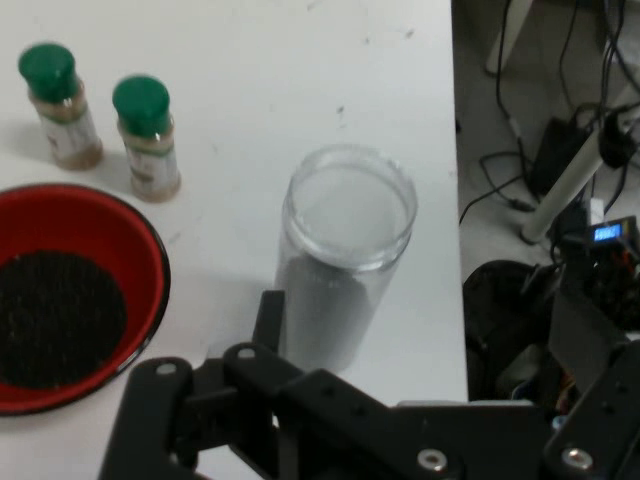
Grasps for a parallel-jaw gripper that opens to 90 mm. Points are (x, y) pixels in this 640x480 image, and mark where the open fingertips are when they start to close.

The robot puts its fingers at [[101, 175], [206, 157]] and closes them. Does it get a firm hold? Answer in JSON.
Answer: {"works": false, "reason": "misses"}

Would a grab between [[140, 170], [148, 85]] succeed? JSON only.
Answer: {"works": true}

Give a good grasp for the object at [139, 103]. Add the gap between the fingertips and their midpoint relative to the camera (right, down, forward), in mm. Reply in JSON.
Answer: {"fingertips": [[101, 131], [189, 120]], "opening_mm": 60, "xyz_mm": [-122, -79, 424]}

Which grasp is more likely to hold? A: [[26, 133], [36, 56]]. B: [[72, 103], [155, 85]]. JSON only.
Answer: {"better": "A", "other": "finger_hits_object"}

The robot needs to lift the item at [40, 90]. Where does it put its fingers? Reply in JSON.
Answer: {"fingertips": [[13, 103], [99, 83]]}

